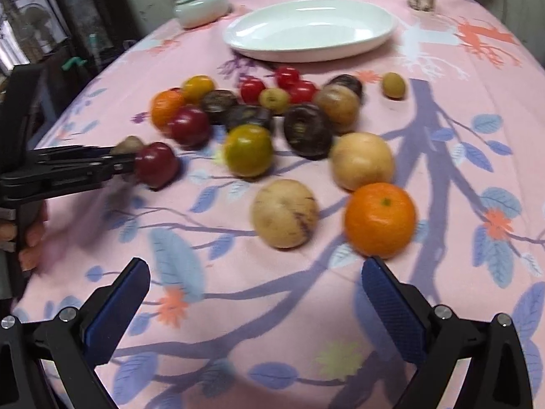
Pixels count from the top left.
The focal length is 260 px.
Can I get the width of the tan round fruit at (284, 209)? 3.9 cm.
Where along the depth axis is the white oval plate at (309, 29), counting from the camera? 33.8 cm.
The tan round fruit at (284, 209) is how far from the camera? 13.8 cm.
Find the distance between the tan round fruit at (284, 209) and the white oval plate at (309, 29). 33.0 cm.
